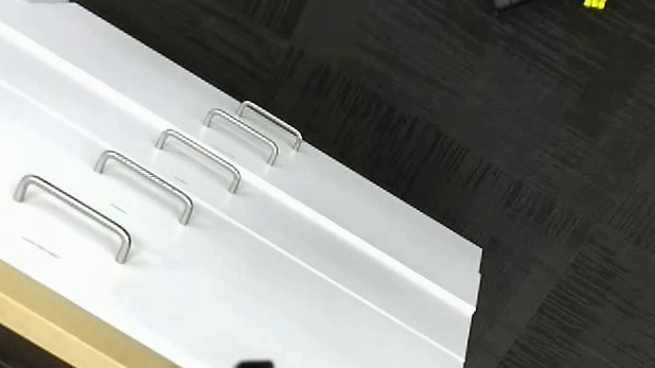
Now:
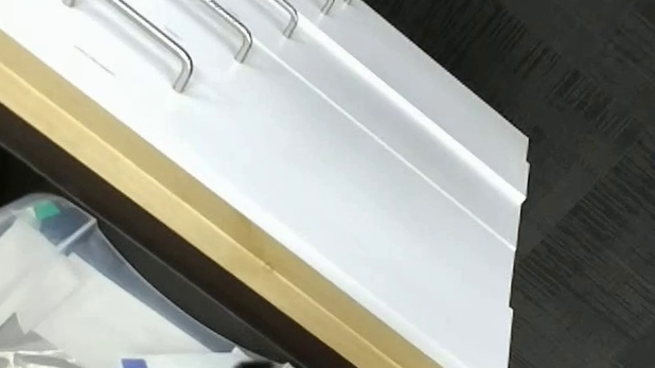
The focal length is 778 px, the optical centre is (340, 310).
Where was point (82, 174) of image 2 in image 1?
[30, 351]
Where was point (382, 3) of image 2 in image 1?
[332, 143]
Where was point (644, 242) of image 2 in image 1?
[613, 331]
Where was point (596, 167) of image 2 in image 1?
[554, 266]
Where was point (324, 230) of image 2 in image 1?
out of view
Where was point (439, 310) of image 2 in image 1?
out of view
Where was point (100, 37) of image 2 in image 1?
[48, 225]
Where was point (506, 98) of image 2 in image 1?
[459, 213]
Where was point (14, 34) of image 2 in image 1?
out of view
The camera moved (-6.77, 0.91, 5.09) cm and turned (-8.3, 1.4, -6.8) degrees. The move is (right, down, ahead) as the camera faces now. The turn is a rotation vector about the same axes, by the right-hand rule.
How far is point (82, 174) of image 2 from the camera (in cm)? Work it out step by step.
Match in image 1: (30, 351)
Lens distortion: small
With the camera's turn undone = (30, 351) rotated by (8.3, -1.4, 6.8) degrees = (10, 199)
Shift in x = 10 - 82 = -72 px
Pixels from centre = 10 - 340 = -330 px
Depth = (focal length * move right - pixels from centre * move ahead) / shift = (778 * (-6.77) - (-330) * 5.09) / (-72) = (-5267.06 - (-1679.7)) / (-72) = -3587.36 / (-72) = 49.8 cm
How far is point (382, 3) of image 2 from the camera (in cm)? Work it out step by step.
Match in image 1: (332, 143)
Lens distortion: small
With the camera's turn undone = (332, 143) rotated by (8.3, -1.4, 6.8) degrees = (340, 20)
Shift in x = 340 - 382 = -42 px
Pixels from centre = 340 - 340 = 0 px
Depth = (focal length * move right - pixels from centre * move ahead) / shift = (778 * (-6.77) - 0 * 5.09) / (-42) = (-5267.06 - 0) / (-42) = -5267.06 / (-42) = 125.4 cm
